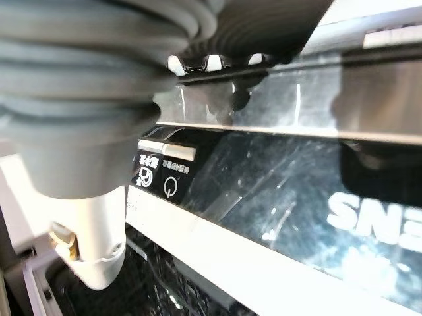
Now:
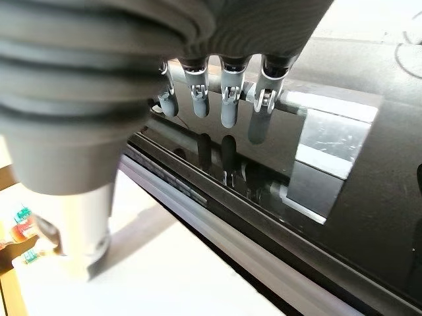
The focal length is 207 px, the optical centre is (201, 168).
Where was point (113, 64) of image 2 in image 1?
on the gripper
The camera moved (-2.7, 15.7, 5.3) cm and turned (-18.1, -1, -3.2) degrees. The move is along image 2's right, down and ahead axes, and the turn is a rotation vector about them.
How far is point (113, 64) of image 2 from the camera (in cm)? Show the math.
Match in image 1: it moves with the camera, so can't triangulate
Estimated depth ≈ 4.7 cm
